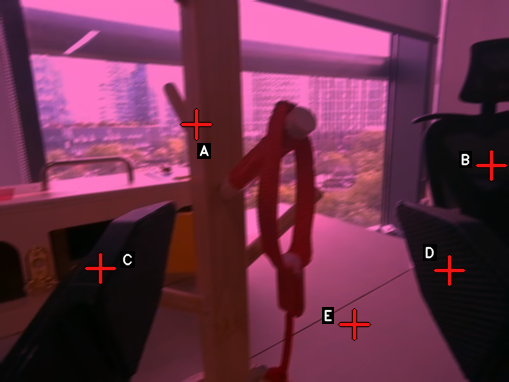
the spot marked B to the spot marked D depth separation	32.8 inches
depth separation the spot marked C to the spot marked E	12.8 inches
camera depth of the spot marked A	6.1 inches
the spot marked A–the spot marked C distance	4.1 inches
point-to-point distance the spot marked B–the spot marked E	31.9 inches
